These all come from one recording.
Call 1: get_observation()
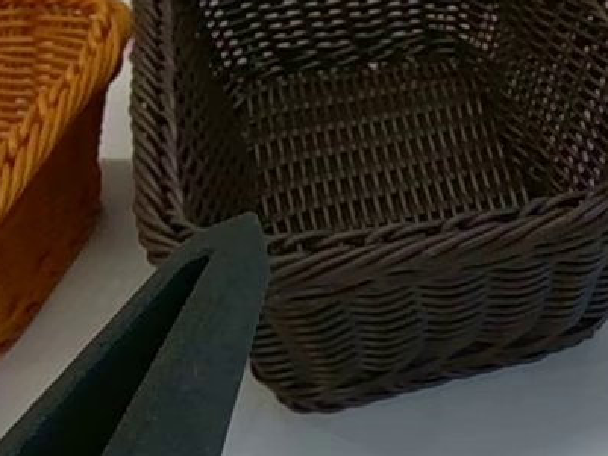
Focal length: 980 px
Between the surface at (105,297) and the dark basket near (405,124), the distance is 7 inches.
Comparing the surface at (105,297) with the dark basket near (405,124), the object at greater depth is the dark basket near (405,124).
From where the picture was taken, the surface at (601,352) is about 15 inches away.
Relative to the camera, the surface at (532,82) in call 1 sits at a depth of 19 inches.
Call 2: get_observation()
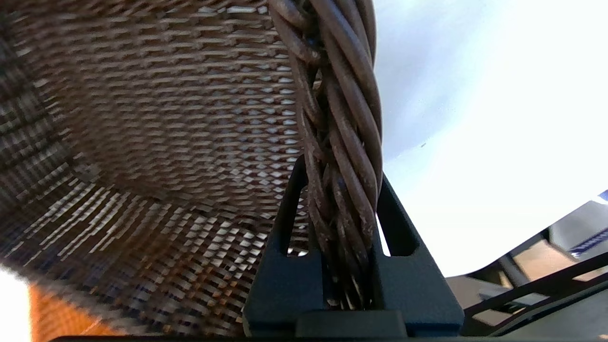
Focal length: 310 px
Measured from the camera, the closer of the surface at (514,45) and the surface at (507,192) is the surface at (514,45).
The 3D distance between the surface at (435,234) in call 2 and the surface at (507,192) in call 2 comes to 3 inches.
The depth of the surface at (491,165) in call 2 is 10 inches.
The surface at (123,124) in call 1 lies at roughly 22 inches from the camera.
